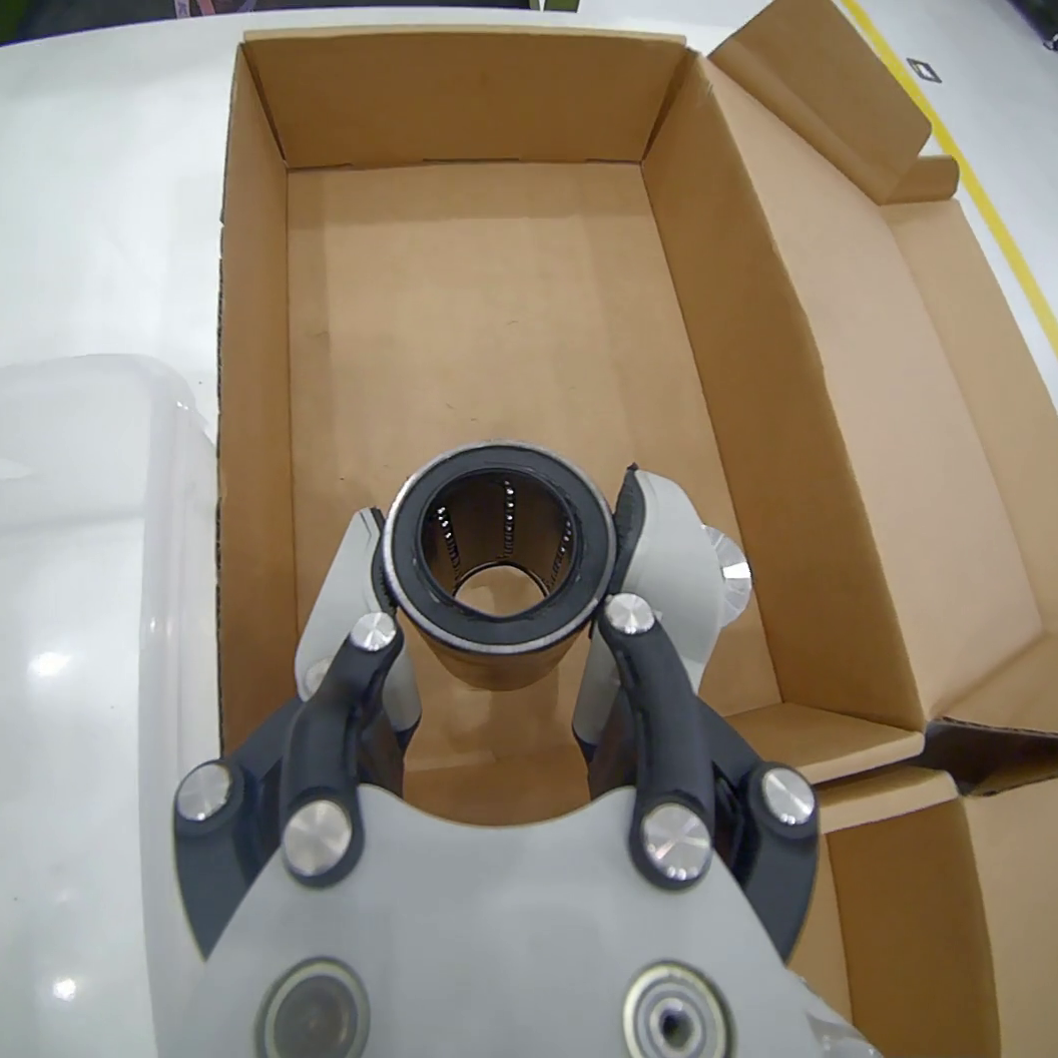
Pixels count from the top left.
What's the black steel-rimmed cylindrical bearing's width? Answer in mm. Digits only.

49

